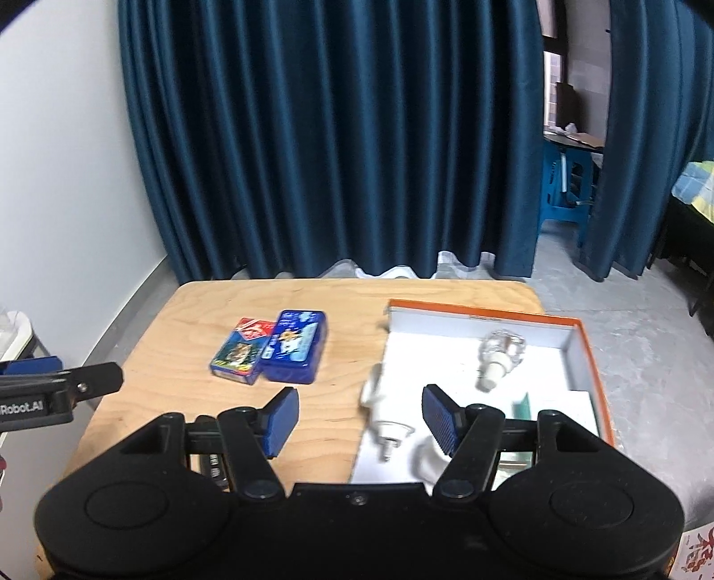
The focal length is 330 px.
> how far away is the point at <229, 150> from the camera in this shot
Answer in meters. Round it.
0.84 m
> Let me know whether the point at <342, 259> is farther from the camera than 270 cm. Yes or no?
no
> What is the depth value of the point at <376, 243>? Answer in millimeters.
1051 mm
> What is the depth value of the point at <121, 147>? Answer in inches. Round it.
35 in
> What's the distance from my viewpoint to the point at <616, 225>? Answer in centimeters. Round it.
88 cm
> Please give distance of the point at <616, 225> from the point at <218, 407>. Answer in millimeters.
1259 mm
